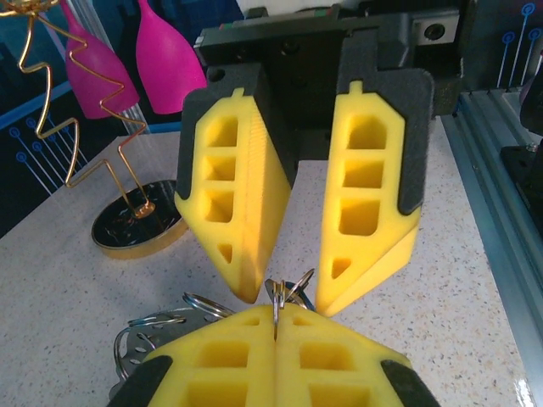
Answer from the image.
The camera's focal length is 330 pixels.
Input: So how far is the spot at pixel (333, 94) from the spot at pixel (208, 105)? (in millimetres)
Output: About 48 mm.
Input: Estimate the distance that separates the spot at pixel (221, 340) and the spot at pixel (30, 220). (in millimetres)
Output: About 643 mm.
Input: Does the camera see the spot at pixel (290, 79) at a greater distance than the spot at pixel (69, 52)? Reply YES or NO.
Output: NO.
Input: Is it the spot at pixel (208, 105) or the spot at pixel (30, 220) that's closer to the camera?
Output: The spot at pixel (208, 105).
Input: Find the depth of the spot at pixel (55, 41). (in millimetres)
Output: About 644 mm.
